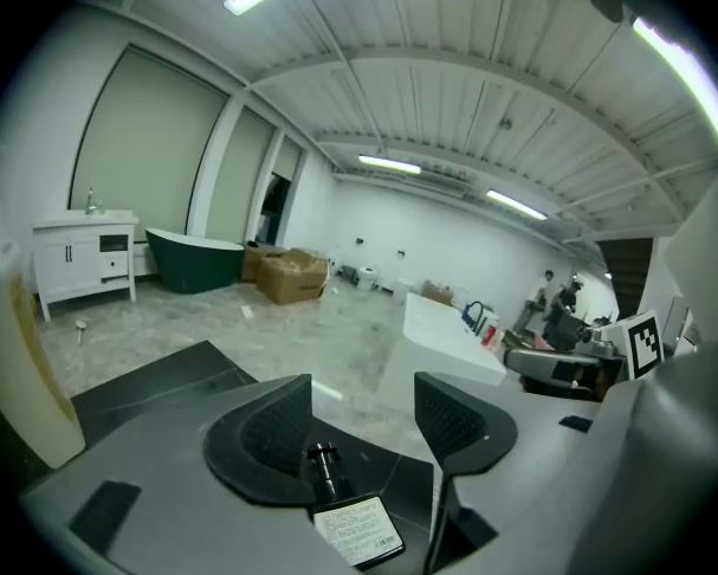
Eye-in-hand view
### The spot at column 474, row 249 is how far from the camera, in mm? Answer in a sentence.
The spot at column 474, row 249 appears at a camera distance of 3722 mm.

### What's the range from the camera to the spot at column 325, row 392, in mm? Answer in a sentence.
From where the picture was taken, the spot at column 325, row 392 is about 1141 mm away.

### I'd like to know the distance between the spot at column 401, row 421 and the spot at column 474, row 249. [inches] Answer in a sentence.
The straight-line distance between the spot at column 401, row 421 and the spot at column 474, row 249 is 159.3 in.

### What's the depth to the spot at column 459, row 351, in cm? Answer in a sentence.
From where the picture was taken, the spot at column 459, row 351 is about 104.9 cm away.

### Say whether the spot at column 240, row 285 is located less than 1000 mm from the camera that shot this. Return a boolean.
False

